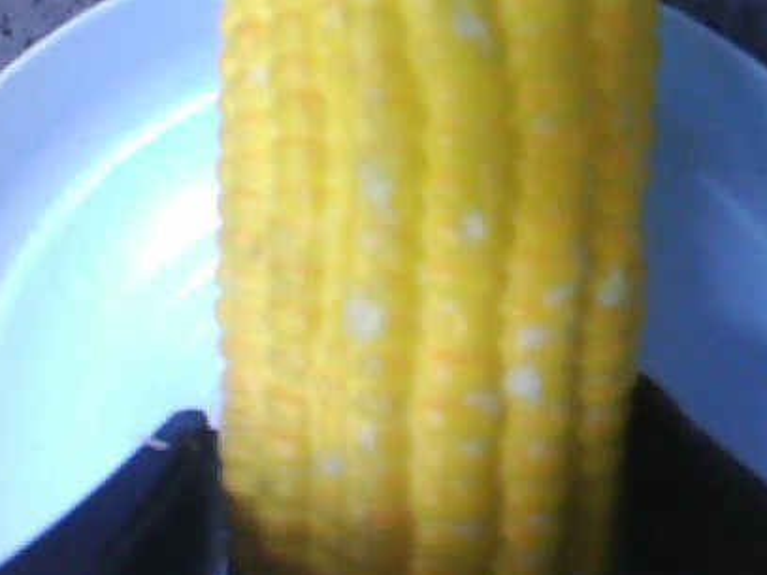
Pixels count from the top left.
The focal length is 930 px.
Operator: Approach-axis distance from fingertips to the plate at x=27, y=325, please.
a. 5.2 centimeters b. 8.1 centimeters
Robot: a
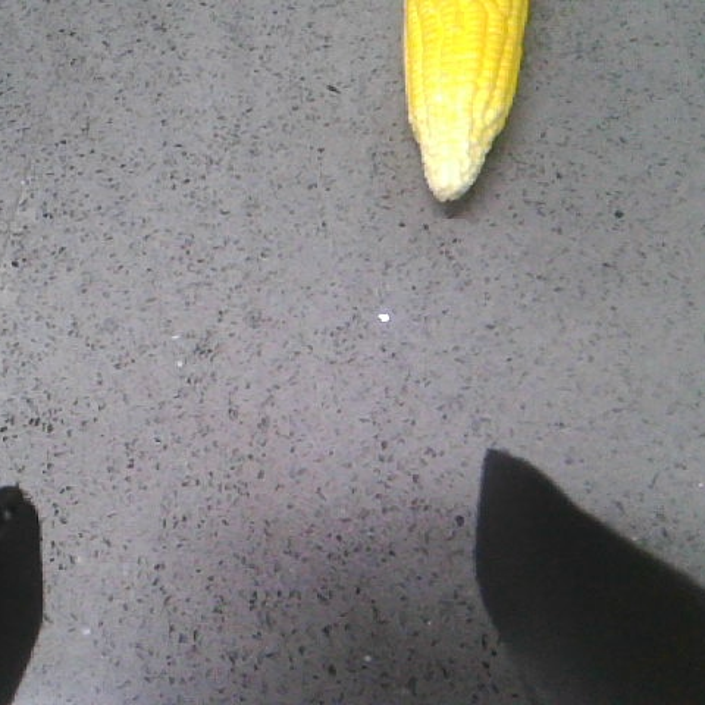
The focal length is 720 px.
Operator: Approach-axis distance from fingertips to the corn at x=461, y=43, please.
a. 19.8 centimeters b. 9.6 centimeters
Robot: a
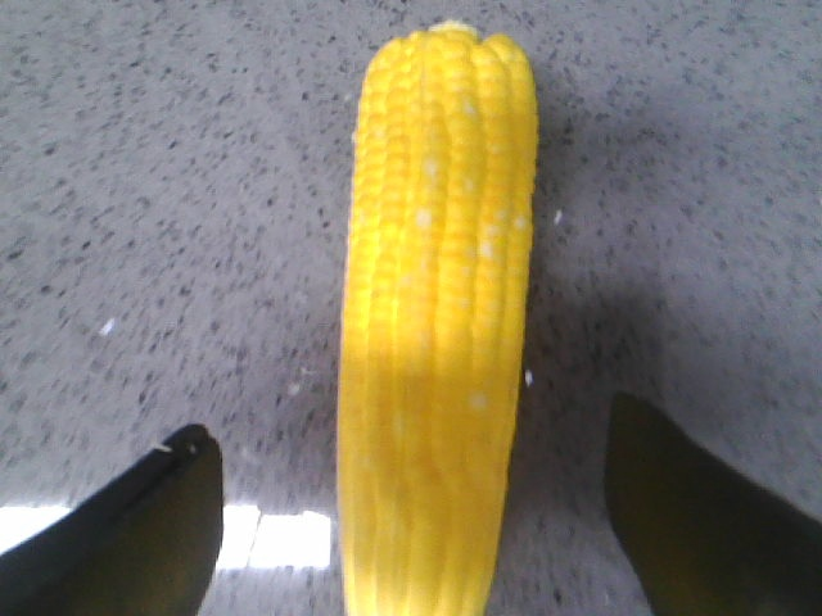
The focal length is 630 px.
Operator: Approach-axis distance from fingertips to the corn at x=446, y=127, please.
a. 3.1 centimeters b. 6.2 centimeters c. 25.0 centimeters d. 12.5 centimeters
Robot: b
